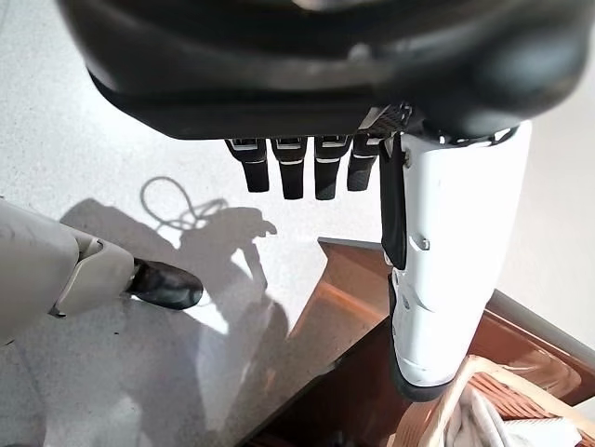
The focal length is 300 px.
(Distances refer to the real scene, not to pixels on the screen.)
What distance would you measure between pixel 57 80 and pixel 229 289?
1.473 feet

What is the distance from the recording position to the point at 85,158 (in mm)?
487

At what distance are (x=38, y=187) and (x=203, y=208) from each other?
9.47 inches

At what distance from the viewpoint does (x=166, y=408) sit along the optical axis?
0.467 metres

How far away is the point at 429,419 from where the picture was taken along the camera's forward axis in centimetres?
20.1

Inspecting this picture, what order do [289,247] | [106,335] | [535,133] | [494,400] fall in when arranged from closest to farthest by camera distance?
[494,400] < [106,335] < [289,247] < [535,133]

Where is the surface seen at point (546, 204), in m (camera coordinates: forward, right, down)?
(0.894, 0.717, -0.047)

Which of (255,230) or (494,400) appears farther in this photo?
(255,230)

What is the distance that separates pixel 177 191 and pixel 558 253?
1.033 meters

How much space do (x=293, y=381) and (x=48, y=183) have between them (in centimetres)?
51.7

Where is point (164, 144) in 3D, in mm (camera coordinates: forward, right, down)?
(535, -253, -134)

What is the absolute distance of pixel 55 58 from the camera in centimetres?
49.8

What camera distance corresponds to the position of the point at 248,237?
0.560 m

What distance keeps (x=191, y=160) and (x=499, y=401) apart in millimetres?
540

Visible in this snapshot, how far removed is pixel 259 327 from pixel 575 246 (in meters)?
0.980

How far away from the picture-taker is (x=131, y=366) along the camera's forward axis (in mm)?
460

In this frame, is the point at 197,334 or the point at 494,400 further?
the point at 197,334

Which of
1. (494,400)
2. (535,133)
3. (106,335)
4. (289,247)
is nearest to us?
(494,400)

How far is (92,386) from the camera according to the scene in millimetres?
439

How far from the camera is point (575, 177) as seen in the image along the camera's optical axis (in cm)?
97.0

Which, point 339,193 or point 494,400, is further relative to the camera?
point 339,193

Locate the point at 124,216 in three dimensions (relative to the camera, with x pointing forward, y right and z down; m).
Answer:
(0.492, -0.298, -0.006)

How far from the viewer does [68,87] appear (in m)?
0.497
